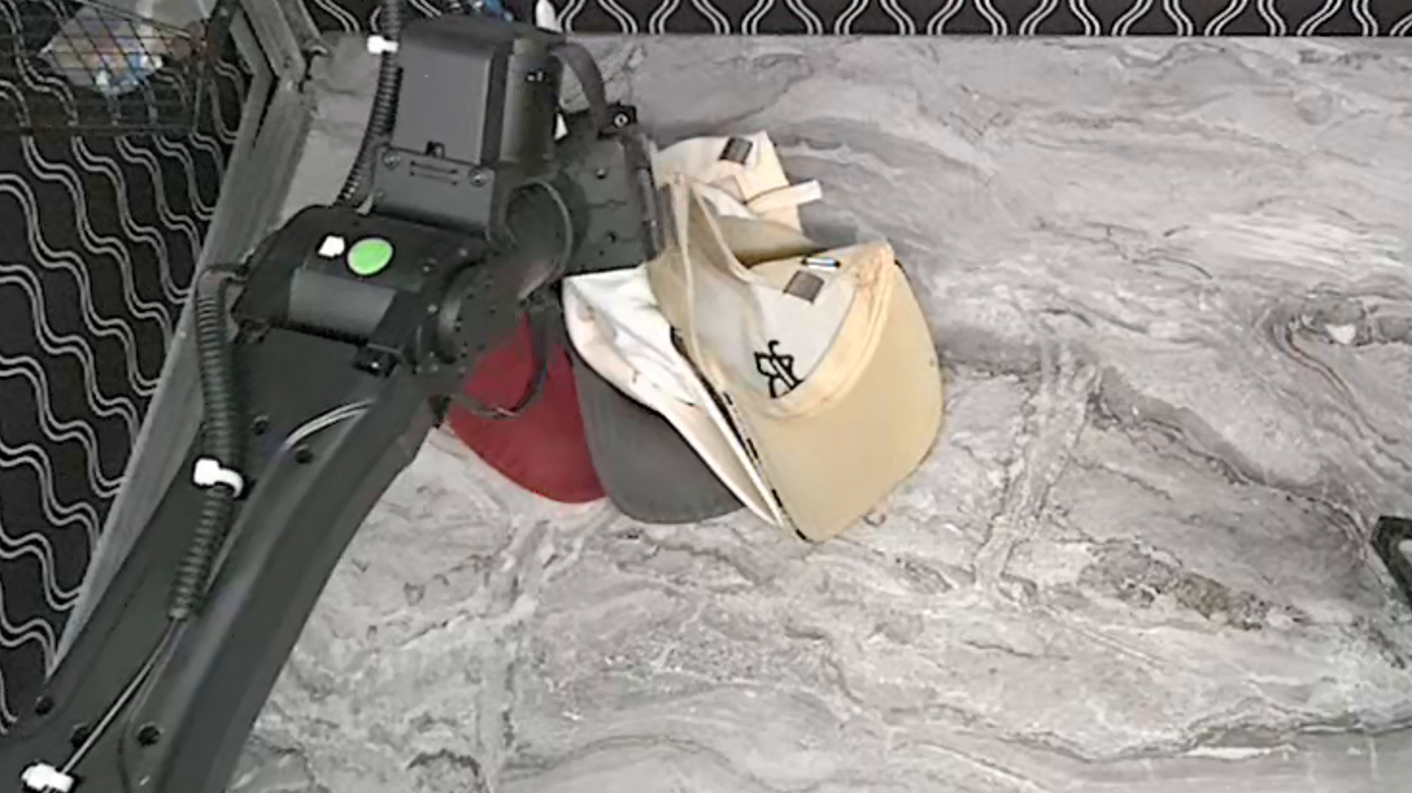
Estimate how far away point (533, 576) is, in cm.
93.4
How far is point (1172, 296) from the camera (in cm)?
107.5
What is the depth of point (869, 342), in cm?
95.7
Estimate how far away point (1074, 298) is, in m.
1.068
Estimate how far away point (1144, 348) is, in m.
1.039
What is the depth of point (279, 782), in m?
0.852
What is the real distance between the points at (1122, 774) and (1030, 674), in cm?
7.9
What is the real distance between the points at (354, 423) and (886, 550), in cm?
51.7
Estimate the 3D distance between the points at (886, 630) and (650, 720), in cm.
15.5
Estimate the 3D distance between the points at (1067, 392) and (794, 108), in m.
0.346
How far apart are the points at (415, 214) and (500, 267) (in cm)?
4.8
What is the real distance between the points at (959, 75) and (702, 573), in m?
0.487
